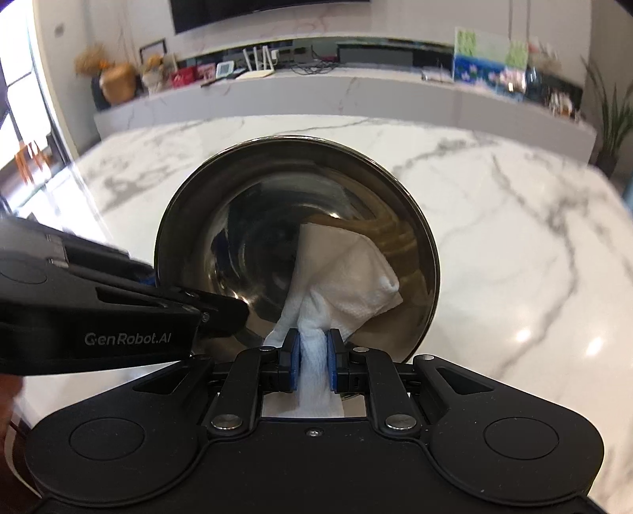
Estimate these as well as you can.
Which is nearest the camera out of the surface at (92, 135) and the surface at (468, 112)? Format: JSON -> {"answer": "surface at (468, 112)"}
Depth of the surface at (279, 130) from the viewer in inches? Format: JSON -> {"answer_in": 17.1}
Which is nearer to us in this shot, the surface at (310, 175) or the surface at (534, 121)? Format: JSON -> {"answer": "surface at (310, 175)"}
Guess how far the surface at (529, 256) is from the lens. (in inches) Format: JSON -> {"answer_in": 8.6}
How far away from the viewer does the surface at (193, 75) sit in inches? Format: JSON -> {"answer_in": 60.9}
